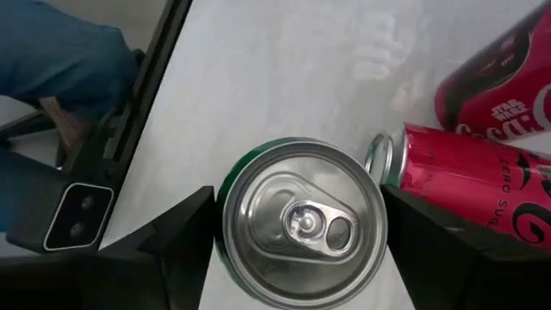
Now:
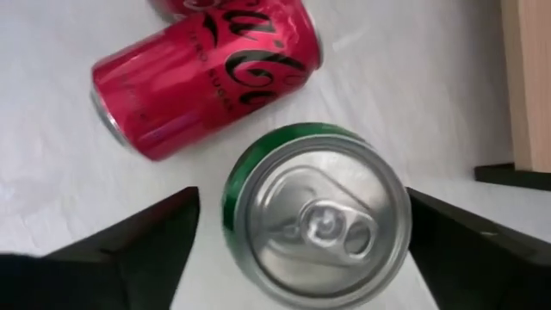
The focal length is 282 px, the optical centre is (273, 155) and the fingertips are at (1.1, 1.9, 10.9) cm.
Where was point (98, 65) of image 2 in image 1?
[413, 129]
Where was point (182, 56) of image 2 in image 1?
[488, 175]
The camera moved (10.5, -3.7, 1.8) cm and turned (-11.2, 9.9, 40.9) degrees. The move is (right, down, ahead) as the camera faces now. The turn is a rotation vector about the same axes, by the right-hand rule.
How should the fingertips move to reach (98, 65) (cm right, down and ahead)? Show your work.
Match in image 1: (413, 129)
Lens distortion: small
Corrected for the turn = (413, 129) rotated by (11.2, -9.9, -40.9) degrees = (298, 8)
Parallax in x = 298 − 98 = 200 px
Pixels from centre = 298 − 273 = 25 px
Depth = (focal length × move right − pixels from centre × move ahead) ÷ parallax = (282 × 10.5 − 25 × 1.8) ÷ 200 = (2961 − 45) ÷ 200 = 2916 ÷ 200 = 14.6 cm
Right of the camera = (x − centre x) × depth ÷ focal length = (98 − 273) × 14.6 ÷ 282 = -9.1 cm
Down from the camera = (y − centre y) × depth ÷ focal length = (65 − 155) × 14.6 ÷ 282 = -4.7 cm
Offset = (right, down, depth) − fingertips = (-9.1, -4.7, 14.6) − (1.1, 1.9, 10.9) = (-10.2, -6.6, 3.7) cm
Is that point where the fingertips would close? no
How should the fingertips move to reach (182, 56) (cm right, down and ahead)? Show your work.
Match in image 1: (488, 175)
Lens distortion: small
Corrected for the turn = (488, 175) rotated by (11.2, -9.9, -40.9) degrees = (377, 2)
Parallax in x = 377 − 182 = 195 px
Pixels from centre = 377 − 273 = 104 px
Depth = (focal length × move right − pixels from centre × move ahead) ÷ parallax = (282 × 10.5 − 104 × 1.8) ÷ 195 = (2961 − 187.2) ÷ 195 = 2773.8 ÷ 195 = 14.2 cm
Right of the camera = (x − centre x) × depth ÷ focal length = (182 − 273) × 14.2 ÷ 282 = -4.6 cm
Down from the camera = (y − centre y) × depth ÷ focal length = (56 − 155) × 14.2 ÷ 282 = -5.0 cm
Offset = (right, down, depth) − fingertips = (-4.6, -5.0, 14.2) − (1.1, 1.9, 10.9) = (-5.7, -6.9, 3.3) cm
Is that point where the fingertips would close? no
